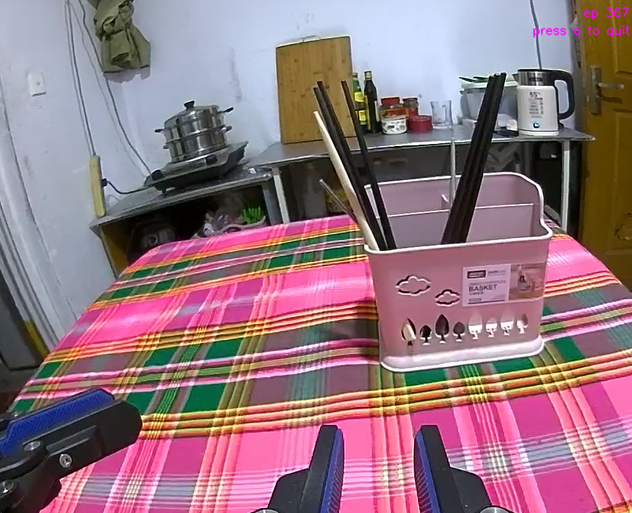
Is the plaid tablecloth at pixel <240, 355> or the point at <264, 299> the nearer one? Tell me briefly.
Closer: the plaid tablecloth at pixel <240, 355>
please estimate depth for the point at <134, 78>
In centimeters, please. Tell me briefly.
Maybe 171.7 centimetres.
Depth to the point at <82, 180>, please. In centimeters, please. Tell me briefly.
I'd say 141.5 centimetres.
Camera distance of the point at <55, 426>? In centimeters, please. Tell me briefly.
Approximately 12.6 centimetres.
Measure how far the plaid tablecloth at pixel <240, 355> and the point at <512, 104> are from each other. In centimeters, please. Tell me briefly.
Just about 142.8 centimetres.
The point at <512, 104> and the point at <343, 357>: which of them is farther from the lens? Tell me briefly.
The point at <512, 104>.
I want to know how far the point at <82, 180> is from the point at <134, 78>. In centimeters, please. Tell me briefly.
About 61.7 centimetres, straight-line.
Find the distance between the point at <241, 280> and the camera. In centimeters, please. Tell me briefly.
Roughly 57.6 centimetres from the viewpoint.
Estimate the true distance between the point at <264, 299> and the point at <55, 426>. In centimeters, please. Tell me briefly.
It's about 38.4 centimetres.
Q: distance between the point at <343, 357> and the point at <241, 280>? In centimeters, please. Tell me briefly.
Just about 24.7 centimetres.
